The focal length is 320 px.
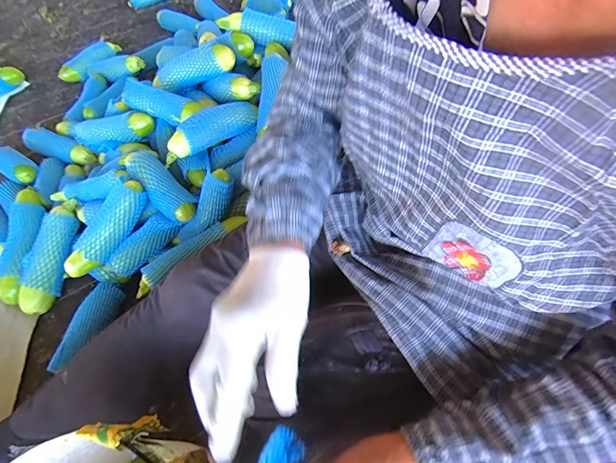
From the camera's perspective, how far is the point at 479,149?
19.6 cm

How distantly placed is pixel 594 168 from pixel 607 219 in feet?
0.180

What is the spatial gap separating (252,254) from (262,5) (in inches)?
51.13

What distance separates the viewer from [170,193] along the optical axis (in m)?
0.653

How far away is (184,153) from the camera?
695 millimetres

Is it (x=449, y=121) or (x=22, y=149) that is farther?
(x=22, y=149)

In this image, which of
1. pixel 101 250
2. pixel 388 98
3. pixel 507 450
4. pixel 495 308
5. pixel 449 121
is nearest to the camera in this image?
pixel 449 121

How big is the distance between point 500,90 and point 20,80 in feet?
5.125

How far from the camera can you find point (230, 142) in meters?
0.754

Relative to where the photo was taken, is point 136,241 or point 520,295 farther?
point 136,241

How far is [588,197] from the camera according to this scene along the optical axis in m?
0.187

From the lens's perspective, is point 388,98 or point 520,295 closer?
point 388,98

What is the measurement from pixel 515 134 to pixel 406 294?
0.218m

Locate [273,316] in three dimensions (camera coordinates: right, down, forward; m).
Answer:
(-0.029, 0.071, 0.273)

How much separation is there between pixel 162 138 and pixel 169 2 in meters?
1.037

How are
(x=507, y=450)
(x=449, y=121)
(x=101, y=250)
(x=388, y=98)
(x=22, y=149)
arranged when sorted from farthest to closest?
(x=22, y=149)
(x=101, y=250)
(x=507, y=450)
(x=388, y=98)
(x=449, y=121)

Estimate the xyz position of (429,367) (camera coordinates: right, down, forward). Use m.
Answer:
(0.133, 0.150, 0.354)

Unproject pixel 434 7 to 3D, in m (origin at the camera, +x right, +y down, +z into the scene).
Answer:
(0.077, -0.136, 0.197)

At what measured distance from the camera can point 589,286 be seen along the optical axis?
10.05 inches

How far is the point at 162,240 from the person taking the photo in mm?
681

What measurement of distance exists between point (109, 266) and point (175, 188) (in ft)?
0.681

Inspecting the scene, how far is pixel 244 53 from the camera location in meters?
0.821

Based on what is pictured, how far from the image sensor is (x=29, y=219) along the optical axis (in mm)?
733
